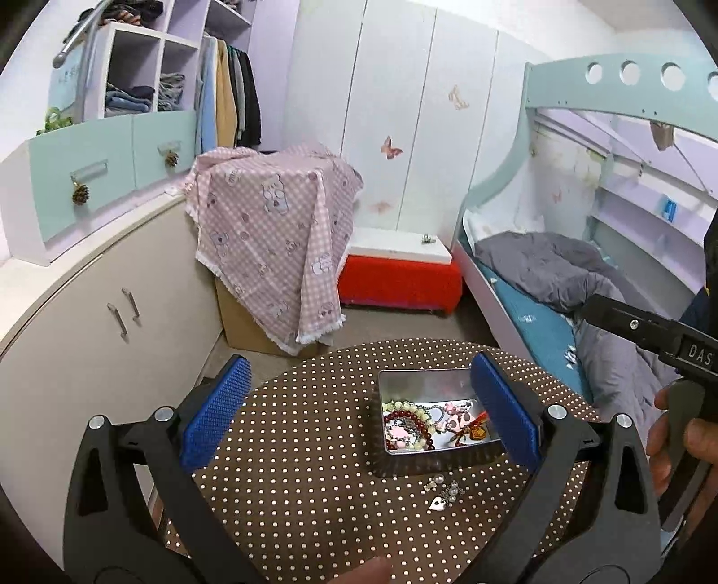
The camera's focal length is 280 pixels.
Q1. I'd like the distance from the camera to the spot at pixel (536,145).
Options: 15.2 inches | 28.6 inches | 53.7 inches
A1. 53.7 inches

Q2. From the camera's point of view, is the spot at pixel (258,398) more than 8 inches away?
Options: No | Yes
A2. Yes

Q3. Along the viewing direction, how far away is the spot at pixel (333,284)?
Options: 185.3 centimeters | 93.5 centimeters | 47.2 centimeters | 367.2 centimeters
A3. 93.5 centimeters

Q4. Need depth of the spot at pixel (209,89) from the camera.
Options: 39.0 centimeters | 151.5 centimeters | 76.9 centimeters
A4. 76.9 centimeters

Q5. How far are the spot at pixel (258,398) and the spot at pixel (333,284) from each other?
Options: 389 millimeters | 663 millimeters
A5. 663 millimeters

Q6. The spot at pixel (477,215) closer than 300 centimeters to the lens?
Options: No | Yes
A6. Yes

